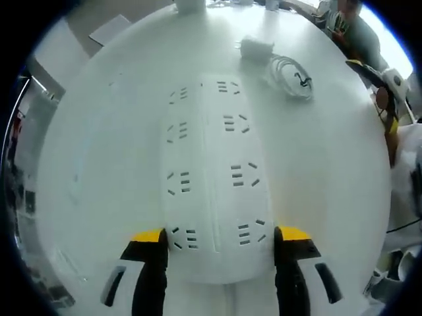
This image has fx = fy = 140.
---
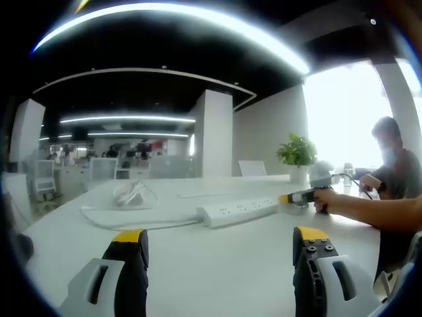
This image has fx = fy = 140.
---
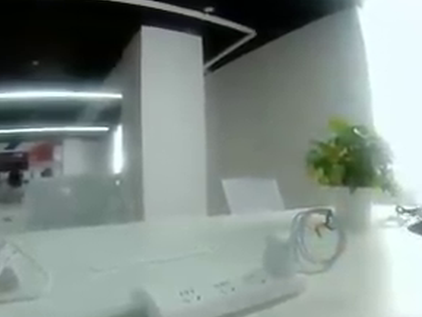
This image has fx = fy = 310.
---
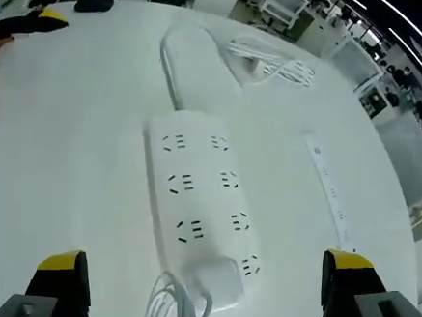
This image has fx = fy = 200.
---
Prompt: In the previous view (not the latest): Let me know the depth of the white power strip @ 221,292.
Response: About 30.8cm.

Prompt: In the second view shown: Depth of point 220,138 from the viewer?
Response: I'd estimate 293.3cm.

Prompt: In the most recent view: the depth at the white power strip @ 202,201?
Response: Around 18.1cm.

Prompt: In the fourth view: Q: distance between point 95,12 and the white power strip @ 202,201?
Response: Best guess: 47.5cm.

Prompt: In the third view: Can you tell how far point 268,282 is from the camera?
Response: Depth: 34.0cm.

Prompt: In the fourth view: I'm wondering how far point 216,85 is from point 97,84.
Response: It comes to 18.6cm.

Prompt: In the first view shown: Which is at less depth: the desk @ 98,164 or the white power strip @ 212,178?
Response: That's the white power strip.

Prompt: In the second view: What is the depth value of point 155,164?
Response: The depth is 127.1cm.

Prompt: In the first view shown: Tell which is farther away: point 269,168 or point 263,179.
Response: point 269,168

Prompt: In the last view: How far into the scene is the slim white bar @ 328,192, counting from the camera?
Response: 30.9cm from the camera.

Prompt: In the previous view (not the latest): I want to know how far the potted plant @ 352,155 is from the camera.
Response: I'd estimate 89.9cm.

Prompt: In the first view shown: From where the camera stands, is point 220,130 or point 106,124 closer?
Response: Point 220,130, by the look of it.

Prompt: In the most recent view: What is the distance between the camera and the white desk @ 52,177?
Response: 16.1cm, roughly.

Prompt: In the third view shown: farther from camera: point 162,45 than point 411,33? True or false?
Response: true

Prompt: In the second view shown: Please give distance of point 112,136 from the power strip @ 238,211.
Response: Straight line: 496.2cm.

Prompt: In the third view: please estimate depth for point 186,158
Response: Looks like 300.5cm.

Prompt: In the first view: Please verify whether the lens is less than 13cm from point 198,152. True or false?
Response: true

